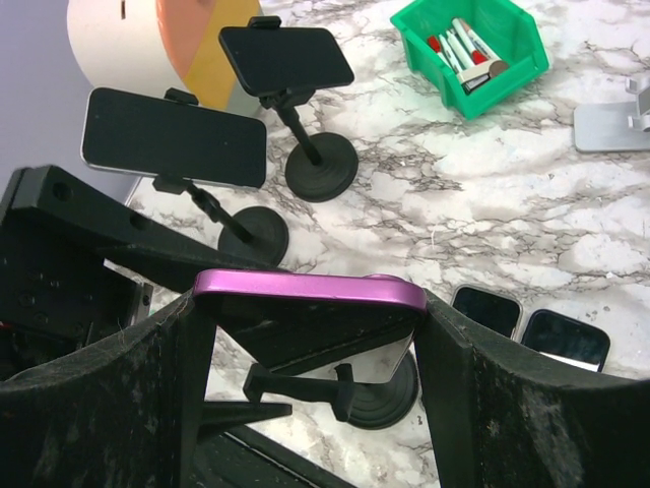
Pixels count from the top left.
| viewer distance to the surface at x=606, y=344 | 39.5 centimeters. |
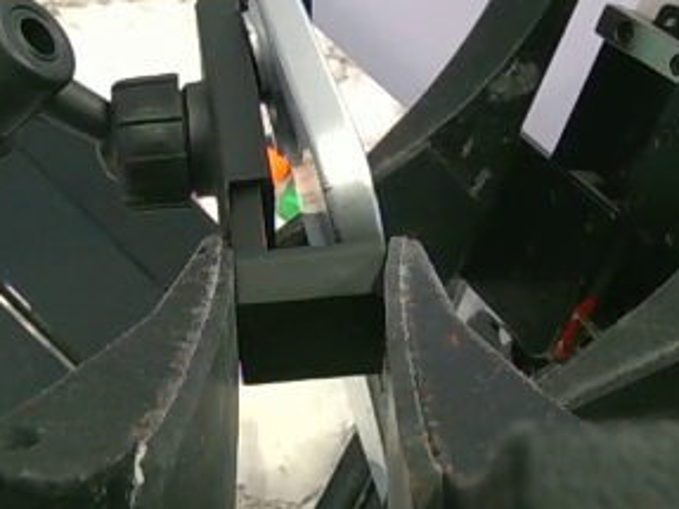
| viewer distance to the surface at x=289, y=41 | 15.9 centimeters. |
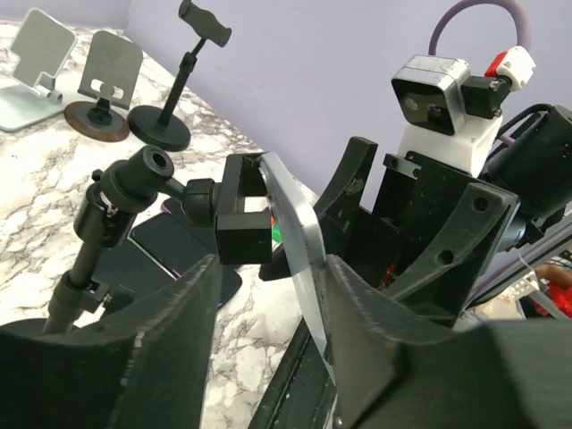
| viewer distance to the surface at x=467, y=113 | 20.9 centimeters. |
